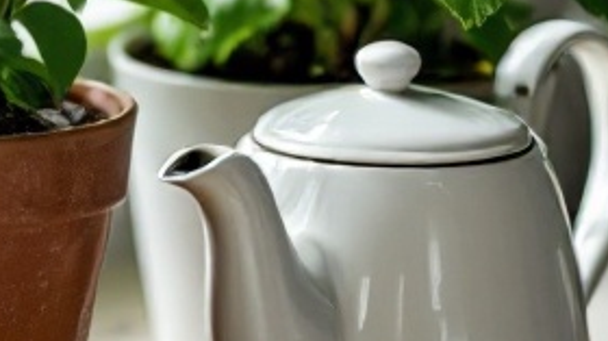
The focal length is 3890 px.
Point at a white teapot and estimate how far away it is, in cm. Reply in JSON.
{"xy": [411, 300], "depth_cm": 128.4}
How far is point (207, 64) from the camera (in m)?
1.471
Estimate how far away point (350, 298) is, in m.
1.288
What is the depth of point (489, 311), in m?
1.290
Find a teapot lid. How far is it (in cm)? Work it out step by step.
Location: (391, 120)
Edge pixels: (263, 116), (530, 129)
Span in pixels = √((530 − 263)² + (129 − 116)²) = 267 px
Physical span ≈ 9.0 cm
Distance from the camera = focal length × physical span ÷ span in pixels = 3890 × 9.0 ÷ 267 = 131.1 cm
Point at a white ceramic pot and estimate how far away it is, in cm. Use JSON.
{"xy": [172, 209], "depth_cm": 144.4}
